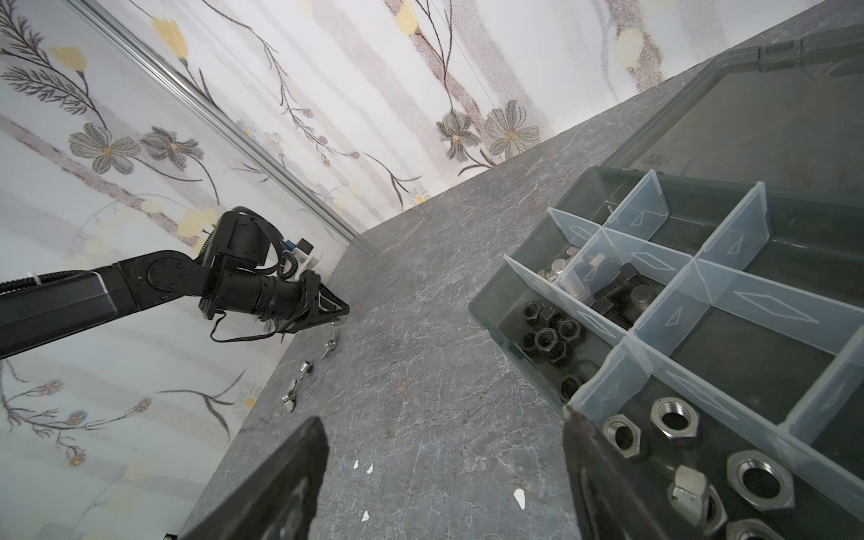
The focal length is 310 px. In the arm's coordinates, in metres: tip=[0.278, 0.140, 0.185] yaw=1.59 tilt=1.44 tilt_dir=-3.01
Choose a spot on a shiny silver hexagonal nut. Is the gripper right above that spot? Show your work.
Shiny silver hexagonal nut: at (760, 479)
Where the gripper would land: below the picture
Error right in the picture ≈ 0.074 m
Error up in the picture ≈ 0.016 m
Picture right, in the arm's axes = (cos(yaw), sin(yaw)) = (cos(1.59), sin(1.59)) = (-0.019, 1.000)
Picture up, in the arm's axes = (-sin(yaw), cos(yaw)) = (-1.000, -0.019)
Move = error right × picture right + error up × picture up = 0.074 × (-0.019, 1.000) + 0.016 × (-1.000, -0.019) = (-0.017, 0.074) m
Goal = tip + move = (0.278, 0.140) + (-0.017, 0.074) = (0.261, 0.214) m
Length of the move = √((-0.017)² + 0.074²) = 0.076 m
Lined up (within 0.02 m)? 0.076 ≥ 0.02, so no
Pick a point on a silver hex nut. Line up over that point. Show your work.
Silver hex nut: at (622, 432)
Where the gripper would land: below the picture
Error right in the picture ≈ 0.022 m
Error up in the picture ≈ 0.055 m
Picture right, in the arm's axes = (cos(yaw), sin(yaw)) = (cos(1.59), sin(1.59)) = (-0.019, 1.000)
Picture up, in the arm's axes = (-sin(yaw), cos(yaw)) = (-1.000, -0.019)
Move = error right × picture right + error up × picture up = 0.022 × (-0.019, 1.000) + 0.055 × (-1.000, -0.019) = (-0.055, 0.021) m
Goal = tip + move = (0.278, 0.140) + (-0.055, 0.021) = (0.223, 0.161) m
Length of the move = √((-0.055)² + 0.021²) = 0.059 m
Already lined up (within 0.02 m)? 0.059 ≥ 0.02, so no
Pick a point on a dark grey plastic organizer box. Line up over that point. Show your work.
Dark grey plastic organizer box: at (745, 340)
Where the gripper would land: below the picture
Error right in the picture ≈ 0.114 m
Error up in the picture ≈ 0.081 m
Picture right, in the arm's axes = (cos(yaw), sin(yaw)) = (cos(1.59), sin(1.59)) = (-0.019, 1.000)
Picture up, in the arm's axes = (-sin(yaw), cos(yaw)) = (-1.000, -0.019)
Move = error right × picture right + error up × picture up = 0.114 × (-0.019, 1.000) + 0.081 × (-1.000, -0.019) = (-0.083, 0.112) m
Goal = tip + move = (0.278, 0.140) + (-0.083, 0.112) = (0.195, 0.252) m
Length of the move = √((-0.083)² + 0.112²) = 0.139 m
Already lined up (within 0.02 m)? 0.139 ≥ 0.02, so no
